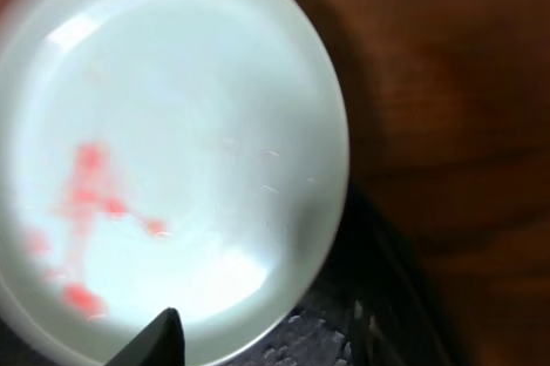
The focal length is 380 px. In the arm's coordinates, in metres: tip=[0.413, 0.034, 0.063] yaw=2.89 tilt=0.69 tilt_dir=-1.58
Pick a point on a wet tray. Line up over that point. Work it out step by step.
Wet tray: pixel (284, 363)
Spot straight below the gripper: (287, 318)
Offset right in the image ≈ -0.001 m
Offset up in the image ≈ -0.017 m
Image right, in the arm's axes = (cos(yaw), sin(yaw)) = (cos(2.89), sin(2.89)) = (-0.969, 0.249)
Image up, in the arm's axes = (-sin(yaw), cos(yaw)) = (-0.249, -0.969)
Move = offset right × image right + offset up × image up = -0.001 × (-0.969, 0.249) + (-0.017) × (-0.249, -0.969) = (0.005, 0.016) m
Goal = tip + move = (0.413, 0.034) + (0.005, 0.016) = (0.418, 0.050) m
Distance to move = √(0.005² + 0.016²) = 0.017 m
Lined up before the move (within 0.02 m)? 0.017 < 0.02, so yes
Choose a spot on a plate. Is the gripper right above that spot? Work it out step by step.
Plate: pixel (149, 163)
Spot straight below the gripper: (287, 318)
Offset right in the image ≈ -0.061 m
Offset up in the image ≈ 0.067 m
Image right, in the arm's axes = (cos(yaw), sin(yaw)) = (cos(2.89), sin(2.89)) = (-0.969, 0.249)
Image up, in the arm's axes = (-sin(yaw), cos(yaw)) = (-0.249, -0.969)
Move = offset right × image right + offset up × image up = -0.061 × (-0.969, 0.249) + 0.067 × (-0.249, -0.969) = (0.042, -0.080) m
Goal = tip + move = (0.413, 0.034) + (0.042, -0.080) = (0.455, -0.046) m
Distance to move = √(0.042² + (-0.080)²) = 0.090 m
Lined up (within 0.02 m)? 0.090 ≥ 0.02, so no
